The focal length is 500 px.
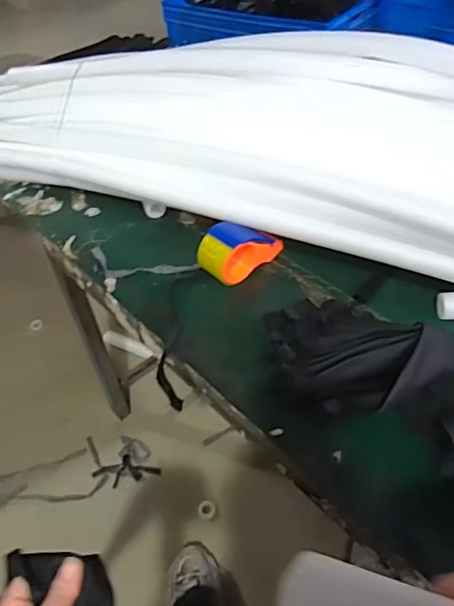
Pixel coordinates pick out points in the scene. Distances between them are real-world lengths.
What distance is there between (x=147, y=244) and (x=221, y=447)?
0.73 m

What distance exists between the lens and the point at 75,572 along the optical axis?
0.42 meters

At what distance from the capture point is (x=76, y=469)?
1500 millimetres

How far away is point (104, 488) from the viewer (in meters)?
1.46

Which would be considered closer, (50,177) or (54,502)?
(50,177)

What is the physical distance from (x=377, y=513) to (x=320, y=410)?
142 millimetres

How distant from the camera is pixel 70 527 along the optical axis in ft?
4.64

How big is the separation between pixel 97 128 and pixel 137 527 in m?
1.03

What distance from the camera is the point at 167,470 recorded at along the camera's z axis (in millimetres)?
1466

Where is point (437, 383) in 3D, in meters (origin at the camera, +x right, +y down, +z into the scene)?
(0.290, 0.108, 0.711)

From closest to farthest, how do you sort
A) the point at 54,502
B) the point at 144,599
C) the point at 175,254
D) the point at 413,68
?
the point at 413,68 < the point at 175,254 < the point at 144,599 < the point at 54,502

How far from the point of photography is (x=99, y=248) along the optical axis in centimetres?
101.2

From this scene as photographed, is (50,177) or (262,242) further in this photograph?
(50,177)

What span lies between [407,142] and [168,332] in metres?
0.51

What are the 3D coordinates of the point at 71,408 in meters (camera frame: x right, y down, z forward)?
(-0.525, 0.346, 1.708)

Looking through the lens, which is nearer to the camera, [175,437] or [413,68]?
[413,68]

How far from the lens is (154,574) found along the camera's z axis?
1287mm

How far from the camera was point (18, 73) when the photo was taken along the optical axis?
1.35 meters

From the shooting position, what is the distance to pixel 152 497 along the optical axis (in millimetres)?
1423

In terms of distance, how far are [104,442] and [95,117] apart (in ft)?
3.13

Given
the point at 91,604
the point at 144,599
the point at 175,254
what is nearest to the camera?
the point at 91,604

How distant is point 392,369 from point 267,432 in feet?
0.64

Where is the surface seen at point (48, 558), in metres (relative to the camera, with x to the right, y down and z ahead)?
(-0.150, 0.211, 0.433)
